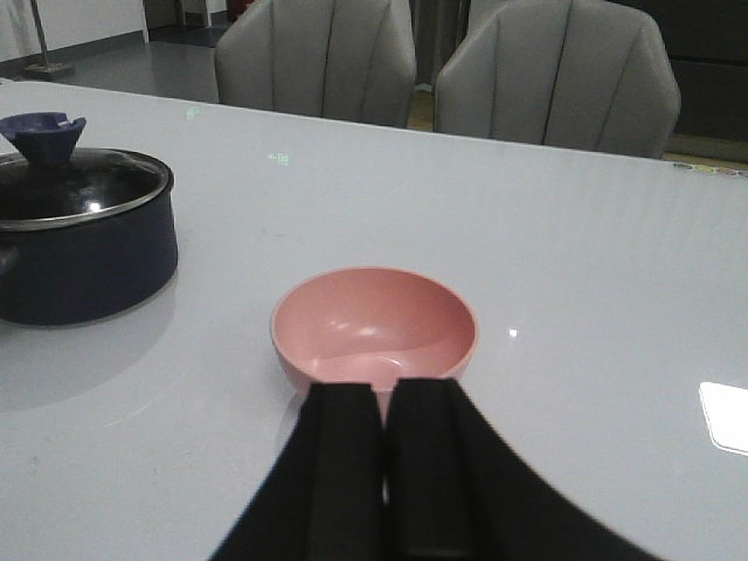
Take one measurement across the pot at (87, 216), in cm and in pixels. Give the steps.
Actual span ~ 14.4 cm
Edges: (88, 149), (88, 319)
Apparent span = 319 - 149 = 170 px
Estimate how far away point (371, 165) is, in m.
0.784
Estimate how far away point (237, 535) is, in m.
0.071
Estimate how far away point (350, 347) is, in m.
0.430
